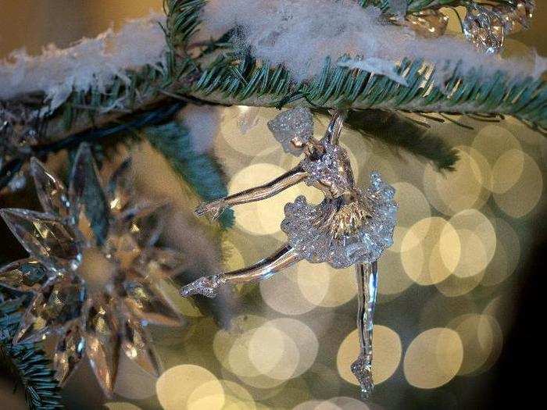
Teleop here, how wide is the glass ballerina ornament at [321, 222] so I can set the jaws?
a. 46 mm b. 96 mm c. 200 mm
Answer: b.
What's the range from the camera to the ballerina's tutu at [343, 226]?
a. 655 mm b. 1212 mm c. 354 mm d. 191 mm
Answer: c.
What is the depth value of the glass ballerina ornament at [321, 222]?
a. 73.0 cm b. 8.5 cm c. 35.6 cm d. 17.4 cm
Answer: c.
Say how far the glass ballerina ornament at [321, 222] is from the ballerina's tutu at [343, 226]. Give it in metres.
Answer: 0.009 m
